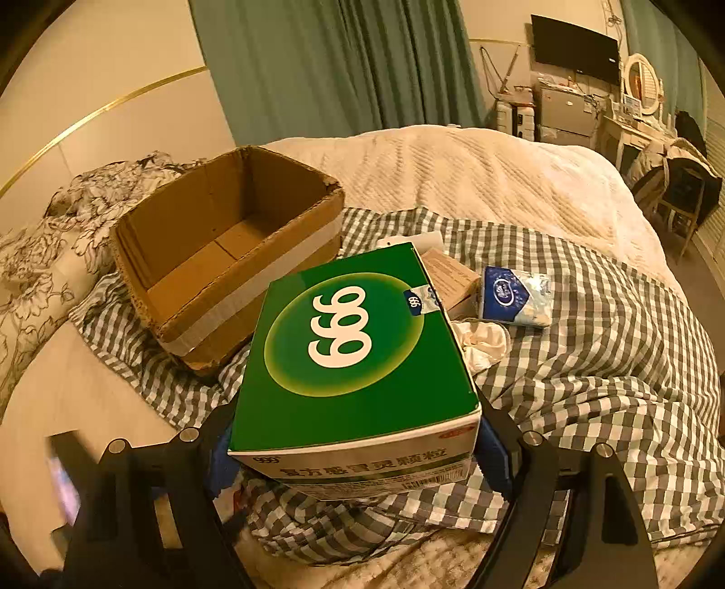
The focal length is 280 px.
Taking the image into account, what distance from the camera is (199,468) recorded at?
6.2 centimetres

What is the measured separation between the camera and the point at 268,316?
0.395 feet

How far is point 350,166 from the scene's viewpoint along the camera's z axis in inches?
24.06

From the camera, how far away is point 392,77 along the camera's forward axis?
184.7 centimetres

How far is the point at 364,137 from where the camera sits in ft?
2.314

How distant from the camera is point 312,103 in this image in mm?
1465

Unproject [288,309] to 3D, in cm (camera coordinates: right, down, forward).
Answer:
(-3.2, 0.2, 12.0)

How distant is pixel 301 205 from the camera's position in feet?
1.267

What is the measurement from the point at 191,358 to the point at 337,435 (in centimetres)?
23.9

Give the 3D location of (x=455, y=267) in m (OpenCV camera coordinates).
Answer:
(0.104, -0.041, 0.301)

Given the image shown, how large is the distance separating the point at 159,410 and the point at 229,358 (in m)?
0.122

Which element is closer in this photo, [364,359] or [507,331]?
[364,359]

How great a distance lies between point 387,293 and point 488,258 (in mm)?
261

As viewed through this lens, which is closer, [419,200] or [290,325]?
[290,325]

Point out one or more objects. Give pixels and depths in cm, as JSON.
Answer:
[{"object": "cardboard box", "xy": [218, 254], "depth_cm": 42.9}, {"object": "checked cloth", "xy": [589, 363], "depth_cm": 17.6}]

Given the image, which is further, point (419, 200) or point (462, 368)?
point (419, 200)

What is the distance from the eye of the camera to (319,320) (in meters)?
0.110

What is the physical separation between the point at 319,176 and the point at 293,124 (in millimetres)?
1434
